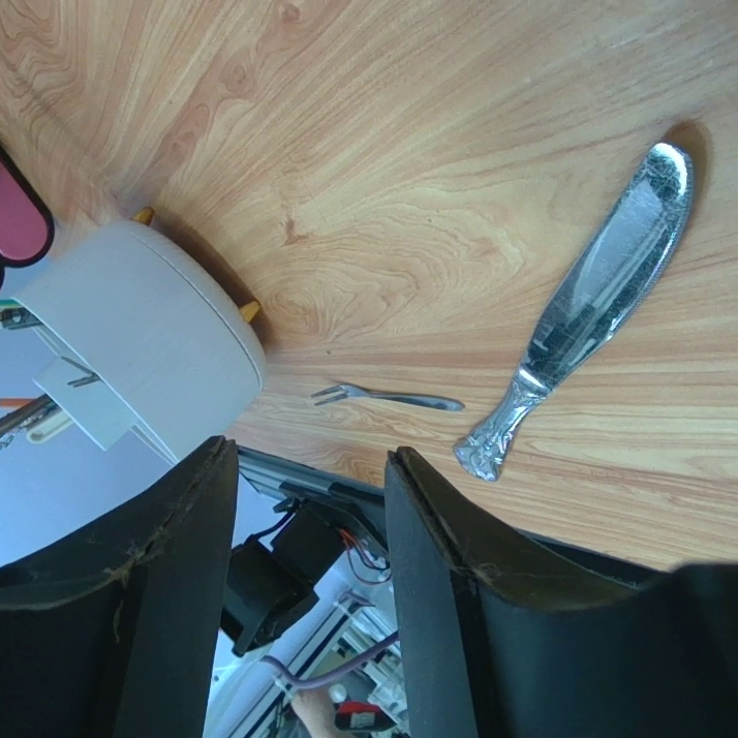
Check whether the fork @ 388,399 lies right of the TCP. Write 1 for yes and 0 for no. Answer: 1
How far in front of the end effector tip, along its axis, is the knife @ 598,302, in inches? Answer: About 2.0 inches.
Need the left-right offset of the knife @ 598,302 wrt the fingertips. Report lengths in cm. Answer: Right: 8.0 centimetres.
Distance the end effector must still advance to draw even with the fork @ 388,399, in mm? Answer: About 137 millimetres.
